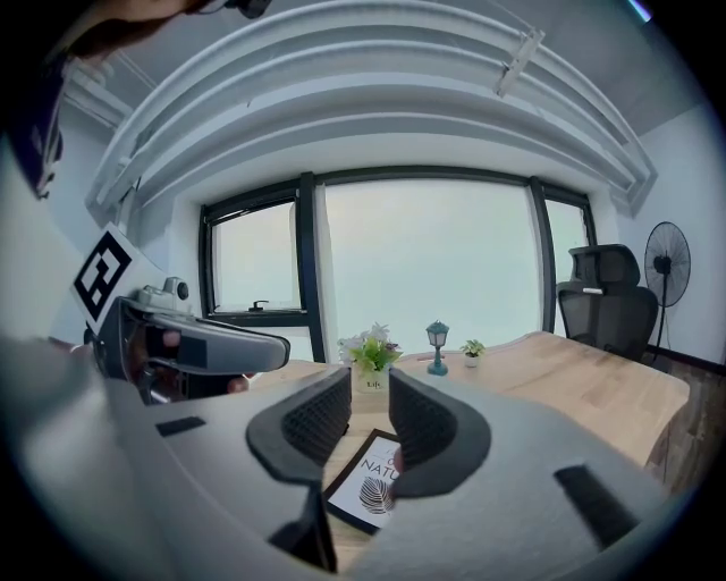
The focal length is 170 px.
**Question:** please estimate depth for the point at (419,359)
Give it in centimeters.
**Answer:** 66.3 cm.

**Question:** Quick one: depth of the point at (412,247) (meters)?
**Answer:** 1.002 m.

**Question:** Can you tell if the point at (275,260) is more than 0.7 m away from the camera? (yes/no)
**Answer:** Yes.

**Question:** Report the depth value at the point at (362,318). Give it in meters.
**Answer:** 1.025 m.

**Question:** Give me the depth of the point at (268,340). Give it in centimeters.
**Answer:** 10.9 cm.

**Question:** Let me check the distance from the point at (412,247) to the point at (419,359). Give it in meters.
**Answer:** 0.637 m.

